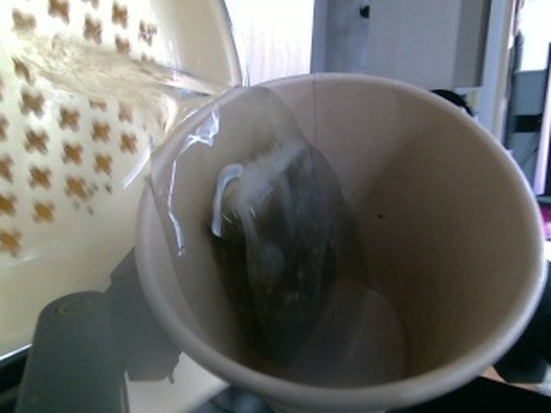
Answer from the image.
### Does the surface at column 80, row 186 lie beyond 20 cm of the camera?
Nope.

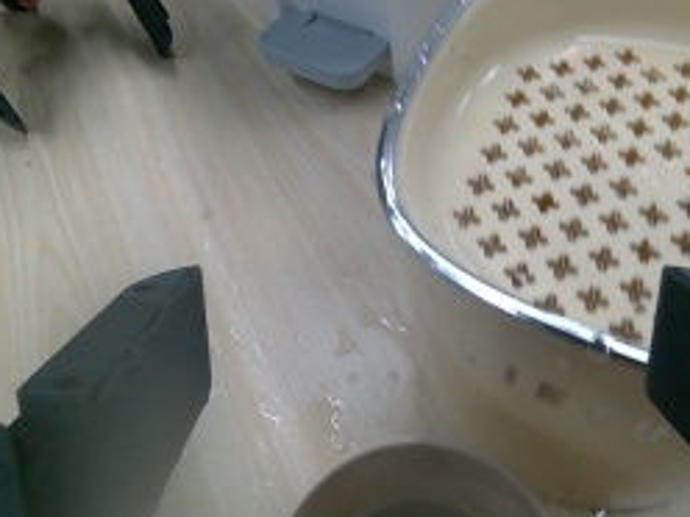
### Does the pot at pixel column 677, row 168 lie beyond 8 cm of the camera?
Yep.

